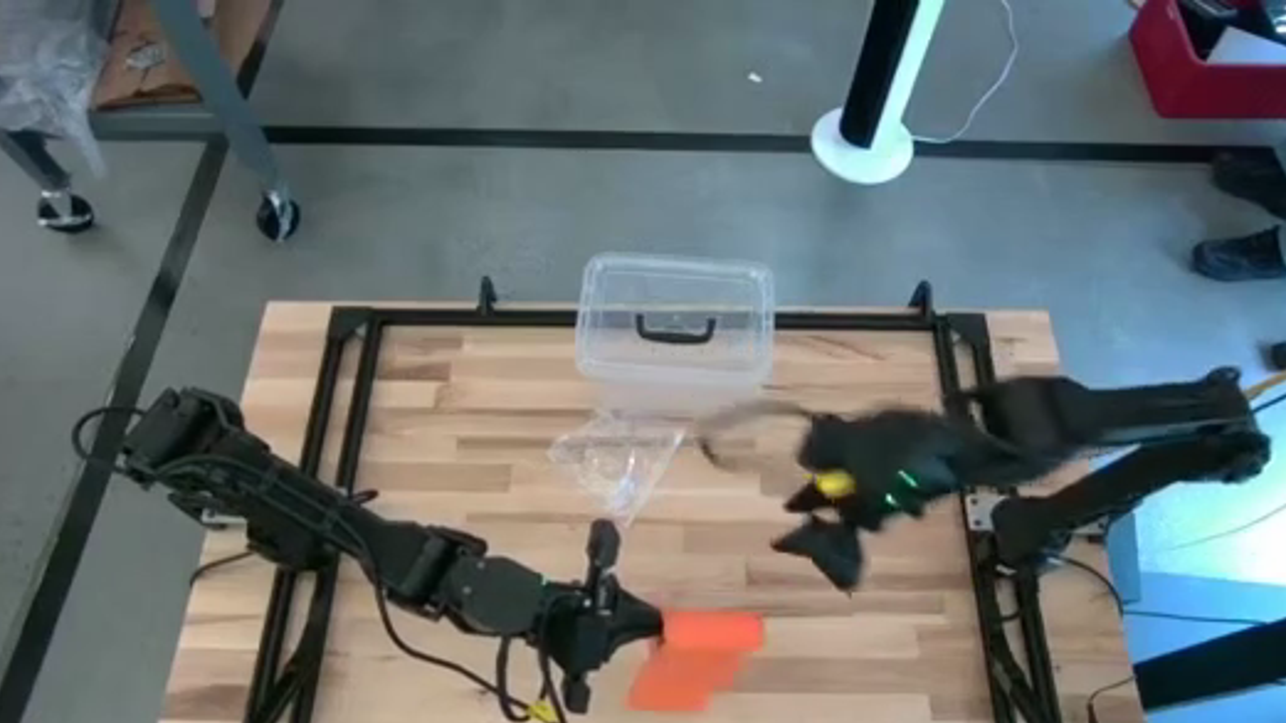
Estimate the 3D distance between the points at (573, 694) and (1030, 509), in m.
0.56
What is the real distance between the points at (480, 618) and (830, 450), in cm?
31.9
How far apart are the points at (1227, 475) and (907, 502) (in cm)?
30.2
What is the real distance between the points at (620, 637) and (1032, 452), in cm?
39.6
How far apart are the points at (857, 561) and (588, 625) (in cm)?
23.5
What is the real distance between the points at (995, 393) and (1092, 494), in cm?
30.2
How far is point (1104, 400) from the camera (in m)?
0.62
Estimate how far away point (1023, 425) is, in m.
0.59
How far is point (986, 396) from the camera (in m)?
0.63
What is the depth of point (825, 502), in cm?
77.7
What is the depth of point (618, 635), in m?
0.75
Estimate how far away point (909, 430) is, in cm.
58.0
